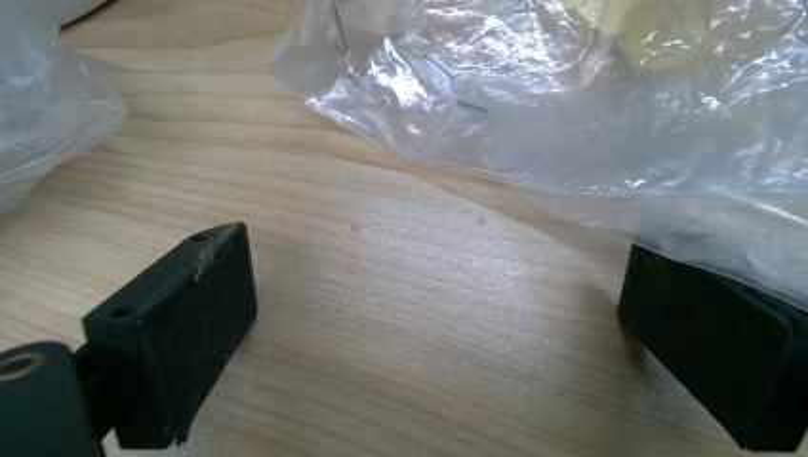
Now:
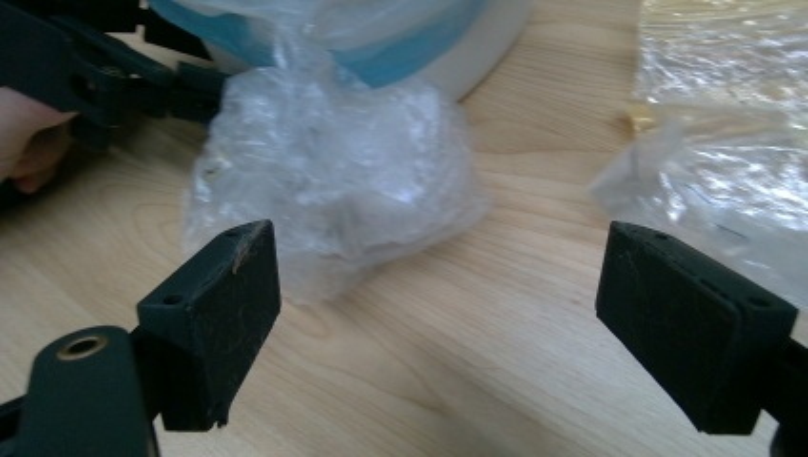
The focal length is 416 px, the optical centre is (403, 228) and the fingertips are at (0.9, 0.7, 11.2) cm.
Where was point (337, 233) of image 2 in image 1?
out of view
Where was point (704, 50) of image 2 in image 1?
out of view
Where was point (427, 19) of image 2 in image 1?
out of view
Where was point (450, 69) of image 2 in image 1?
out of view
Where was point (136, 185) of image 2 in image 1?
out of view
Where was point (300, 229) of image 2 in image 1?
out of view
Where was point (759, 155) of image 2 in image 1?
[496, 5]
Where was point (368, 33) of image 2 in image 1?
out of view
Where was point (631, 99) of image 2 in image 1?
out of view
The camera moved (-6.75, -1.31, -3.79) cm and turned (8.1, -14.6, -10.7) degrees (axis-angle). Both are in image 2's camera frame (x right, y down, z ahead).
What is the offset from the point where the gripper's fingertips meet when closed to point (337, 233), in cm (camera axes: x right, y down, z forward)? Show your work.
Same point in image 1: out of view, so can't triangulate
Depth by eye ≈ 12.8 cm
Right of the camera = (x − centre x) × depth ÷ focal length = (337 − 403) × 12.8 ÷ 416 = -2.0 cm
Down from the camera = (y − centre y) × depth ÷ focal length = (233 − 228) × 12.8 ÷ 416 = 0.2 cm
Offset = (right, down, depth) − fingertips = (-2.0, 0.2, 12.8) − (0.9, 0.7, 11.2) = (-2.9, -0.5, 1.6) cm
Would closing now pinch that exact spot? no
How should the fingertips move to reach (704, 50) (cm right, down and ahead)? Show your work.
Same point in image 1: out of view, so can't triangulate
Depth by eye ≈ 19.5 cm
Right of the camera ≈ 14.3 cm
Down from the camera ≈ -8.5 cm
Offset = (right, down, depth) − fingertips = (14.3, -8.5, 19.5) − (0.9, 0.7, 11.2) = (13.4, -9.2, 8.3) cm
Would closing now pinch that exact spot? no
